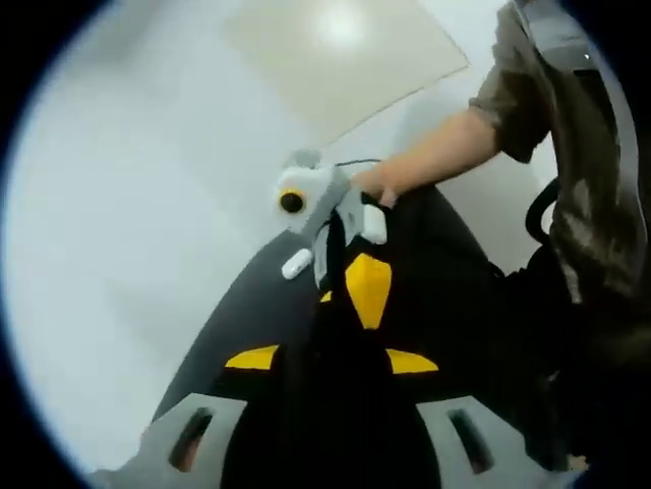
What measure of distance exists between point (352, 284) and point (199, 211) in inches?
31.47

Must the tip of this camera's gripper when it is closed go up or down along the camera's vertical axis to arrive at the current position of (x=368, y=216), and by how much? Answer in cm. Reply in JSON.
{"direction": "up", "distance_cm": 7.7}

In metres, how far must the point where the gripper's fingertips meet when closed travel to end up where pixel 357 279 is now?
0.040

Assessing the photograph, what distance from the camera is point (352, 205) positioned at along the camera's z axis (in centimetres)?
19.0

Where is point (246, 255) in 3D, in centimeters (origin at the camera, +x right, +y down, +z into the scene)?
(-35.0, 2.1, 84.1)

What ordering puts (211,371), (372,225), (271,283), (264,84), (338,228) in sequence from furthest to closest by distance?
(264,84) → (271,283) → (211,371) → (338,228) → (372,225)

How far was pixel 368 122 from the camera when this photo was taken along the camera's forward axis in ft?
1.864

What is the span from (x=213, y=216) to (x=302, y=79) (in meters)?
0.606

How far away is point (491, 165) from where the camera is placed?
51.7cm

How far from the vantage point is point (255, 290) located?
435mm

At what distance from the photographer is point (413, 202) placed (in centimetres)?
26.5

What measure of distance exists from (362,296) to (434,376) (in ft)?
0.227

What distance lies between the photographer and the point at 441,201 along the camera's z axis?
226 millimetres

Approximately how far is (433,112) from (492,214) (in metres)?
0.403

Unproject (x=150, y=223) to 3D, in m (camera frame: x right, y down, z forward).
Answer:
(-0.605, -0.088, 0.524)

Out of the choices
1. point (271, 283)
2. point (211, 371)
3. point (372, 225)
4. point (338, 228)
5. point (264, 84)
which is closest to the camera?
point (372, 225)

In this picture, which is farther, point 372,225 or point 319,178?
point 319,178

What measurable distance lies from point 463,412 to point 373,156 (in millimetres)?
680

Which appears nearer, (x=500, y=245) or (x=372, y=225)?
(x=372, y=225)

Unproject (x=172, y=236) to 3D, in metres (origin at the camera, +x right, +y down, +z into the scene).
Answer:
(-0.542, -0.045, 0.586)

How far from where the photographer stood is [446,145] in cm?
22.4

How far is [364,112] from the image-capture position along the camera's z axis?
553mm

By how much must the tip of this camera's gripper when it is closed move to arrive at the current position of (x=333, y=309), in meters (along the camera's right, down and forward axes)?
(0.004, -0.008, 0.026)

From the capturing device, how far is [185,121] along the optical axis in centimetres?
60.4

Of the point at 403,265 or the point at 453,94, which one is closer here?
the point at 403,265

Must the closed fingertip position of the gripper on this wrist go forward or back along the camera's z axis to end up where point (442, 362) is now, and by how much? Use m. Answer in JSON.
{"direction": "back", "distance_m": 0.032}

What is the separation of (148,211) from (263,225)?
46.6cm
